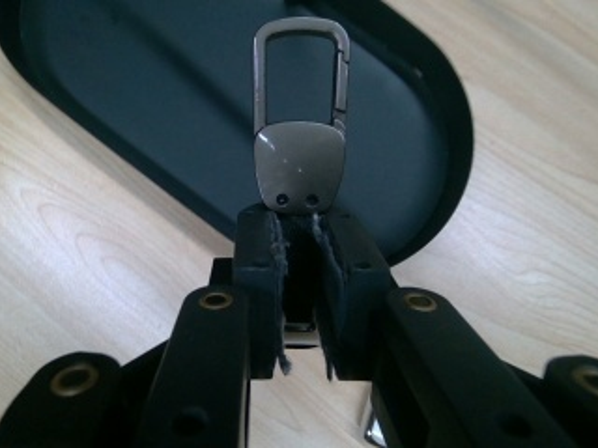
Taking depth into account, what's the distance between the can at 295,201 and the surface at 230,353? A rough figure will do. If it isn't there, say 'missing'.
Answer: missing
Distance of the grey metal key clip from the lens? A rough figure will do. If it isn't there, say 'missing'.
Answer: approximately 10 cm
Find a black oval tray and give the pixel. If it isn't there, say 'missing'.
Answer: 146,84
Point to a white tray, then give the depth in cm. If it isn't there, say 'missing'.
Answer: missing
